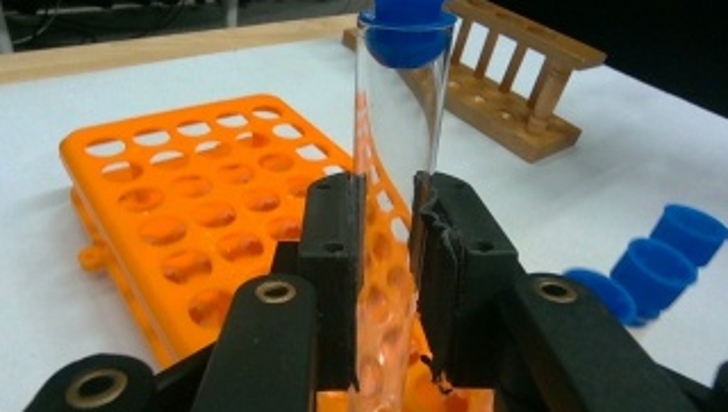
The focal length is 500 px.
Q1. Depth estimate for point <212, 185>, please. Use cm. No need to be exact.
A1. ~22 centimeters

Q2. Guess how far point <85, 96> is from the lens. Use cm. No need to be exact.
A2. ~35 centimeters

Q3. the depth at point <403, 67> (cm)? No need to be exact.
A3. ~6 centimeters

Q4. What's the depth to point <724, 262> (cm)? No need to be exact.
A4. ~33 centimeters

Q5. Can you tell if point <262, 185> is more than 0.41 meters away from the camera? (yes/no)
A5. No

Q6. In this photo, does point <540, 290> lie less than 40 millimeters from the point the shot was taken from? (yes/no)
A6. No

